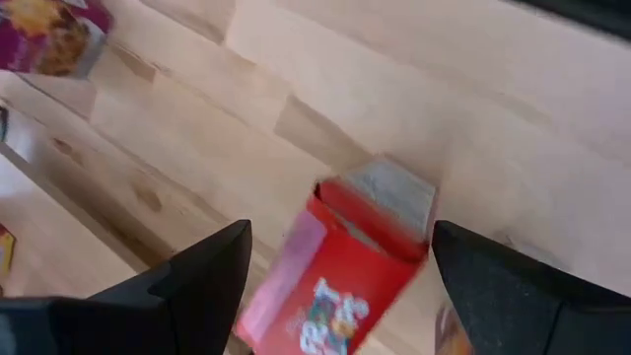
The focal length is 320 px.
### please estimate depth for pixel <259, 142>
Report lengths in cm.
25

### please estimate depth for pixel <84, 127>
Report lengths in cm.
33

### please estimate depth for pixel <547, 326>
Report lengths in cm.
6

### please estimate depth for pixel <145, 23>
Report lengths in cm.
28

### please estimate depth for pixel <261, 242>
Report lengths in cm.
26

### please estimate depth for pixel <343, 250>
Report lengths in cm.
9

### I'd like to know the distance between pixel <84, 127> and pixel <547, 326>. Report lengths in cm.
40

